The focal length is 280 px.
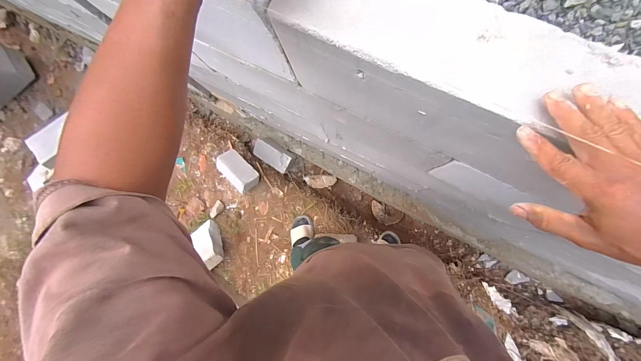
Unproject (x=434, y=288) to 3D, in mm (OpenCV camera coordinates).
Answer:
(157, 150, 384)

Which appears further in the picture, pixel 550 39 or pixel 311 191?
pixel 311 191

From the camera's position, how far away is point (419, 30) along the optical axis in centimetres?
28.5

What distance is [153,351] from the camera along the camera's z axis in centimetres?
14.2

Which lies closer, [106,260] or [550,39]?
[106,260]

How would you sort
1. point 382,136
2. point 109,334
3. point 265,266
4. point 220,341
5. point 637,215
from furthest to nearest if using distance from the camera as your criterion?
point 265,266 → point 382,136 → point 637,215 → point 220,341 → point 109,334

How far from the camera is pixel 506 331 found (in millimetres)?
1089

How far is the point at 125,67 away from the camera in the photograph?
0.19 meters

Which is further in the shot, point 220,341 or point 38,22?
point 38,22

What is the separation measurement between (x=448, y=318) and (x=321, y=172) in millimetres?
1221

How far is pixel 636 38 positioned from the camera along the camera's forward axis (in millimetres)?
760

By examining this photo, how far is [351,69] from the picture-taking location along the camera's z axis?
331mm

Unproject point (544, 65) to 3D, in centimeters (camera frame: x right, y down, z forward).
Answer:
(21.5, -11.0, 26.6)

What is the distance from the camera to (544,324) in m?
1.10

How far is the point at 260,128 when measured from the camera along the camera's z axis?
140.9cm

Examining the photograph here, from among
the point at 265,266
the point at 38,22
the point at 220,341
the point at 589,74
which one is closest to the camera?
the point at 220,341

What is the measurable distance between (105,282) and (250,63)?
1.468ft

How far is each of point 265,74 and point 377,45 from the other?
303mm

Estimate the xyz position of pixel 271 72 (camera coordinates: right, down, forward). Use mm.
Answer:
(-91, -197, 511)

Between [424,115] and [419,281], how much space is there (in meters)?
0.23

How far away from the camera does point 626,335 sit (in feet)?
3.36

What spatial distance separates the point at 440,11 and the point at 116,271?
0.35m

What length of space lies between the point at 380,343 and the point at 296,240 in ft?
3.52
